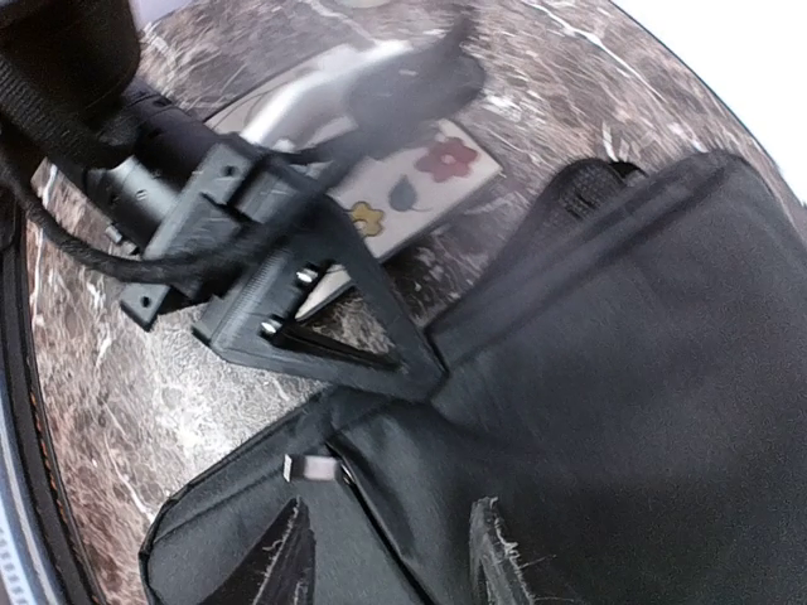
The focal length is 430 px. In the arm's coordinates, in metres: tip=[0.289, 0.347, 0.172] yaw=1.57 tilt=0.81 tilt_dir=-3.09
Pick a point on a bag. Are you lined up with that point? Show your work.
Bag: at (607, 450)
Where the gripper would land if it went straight down: (402, 501)
Gap right in the image ≈ 0.081 m
Gap up in the image ≈ 0.014 m
Image right, in the arm's axes = (cos(yaw), sin(yaw)) = (cos(1.57), sin(1.57)) = (0.001, 1.000)
Image up, in the arm's axes = (-sin(yaw), cos(yaw)) = (-1.000, 0.001)
Move = gap right × image right + gap up × image up = 0.081 × (0.001, 1.000) + 0.014 × (-1.000, 0.001) = (-0.014, 0.081) m
Goal = tip + move = (0.289, 0.347) + (-0.014, 0.081) = (0.275, 0.428) m
Length of the move = √((-0.014)² + 0.081²) = 0.082 m
Lined up (within 0.02 m)? 0.082 ≥ 0.02, so no
